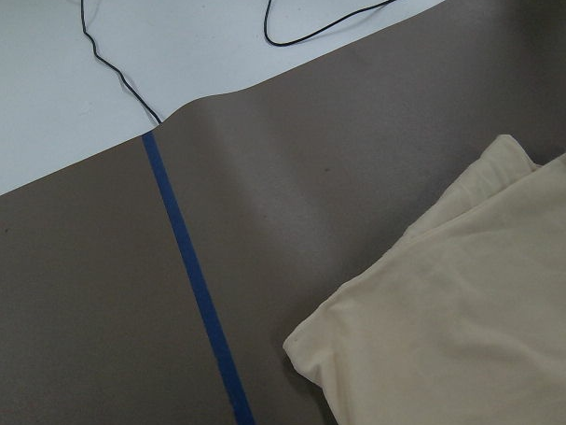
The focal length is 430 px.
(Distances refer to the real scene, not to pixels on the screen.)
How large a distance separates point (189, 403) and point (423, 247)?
0.176m

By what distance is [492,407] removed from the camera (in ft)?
0.767

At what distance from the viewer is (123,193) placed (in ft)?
1.157

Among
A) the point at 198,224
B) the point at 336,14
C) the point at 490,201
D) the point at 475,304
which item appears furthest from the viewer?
the point at 336,14

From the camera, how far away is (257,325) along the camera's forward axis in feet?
0.915

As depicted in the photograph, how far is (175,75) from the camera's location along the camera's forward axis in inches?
22.90

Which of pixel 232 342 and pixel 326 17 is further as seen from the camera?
pixel 326 17

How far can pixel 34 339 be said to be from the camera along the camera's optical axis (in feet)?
0.983

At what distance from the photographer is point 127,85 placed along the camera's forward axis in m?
0.585

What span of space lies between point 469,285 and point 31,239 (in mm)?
325

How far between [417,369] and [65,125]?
20.57 inches

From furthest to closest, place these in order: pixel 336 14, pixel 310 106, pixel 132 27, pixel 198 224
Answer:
pixel 132 27, pixel 336 14, pixel 310 106, pixel 198 224

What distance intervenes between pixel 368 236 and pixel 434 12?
240 mm

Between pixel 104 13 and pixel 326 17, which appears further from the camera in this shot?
pixel 104 13

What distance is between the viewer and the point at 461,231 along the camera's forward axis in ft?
0.940

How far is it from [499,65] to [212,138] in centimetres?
24.5

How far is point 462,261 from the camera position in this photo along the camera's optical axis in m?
0.274

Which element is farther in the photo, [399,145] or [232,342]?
[399,145]

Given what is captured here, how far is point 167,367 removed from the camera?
0.275 metres

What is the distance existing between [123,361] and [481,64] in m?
0.356

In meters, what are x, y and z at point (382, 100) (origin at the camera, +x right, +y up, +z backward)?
(0.082, 0.092, -0.358)

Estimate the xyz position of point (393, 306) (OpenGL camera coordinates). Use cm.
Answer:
(6.7, -5.8, -26.6)

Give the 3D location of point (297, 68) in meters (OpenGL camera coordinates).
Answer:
(0.014, 0.130, -0.395)
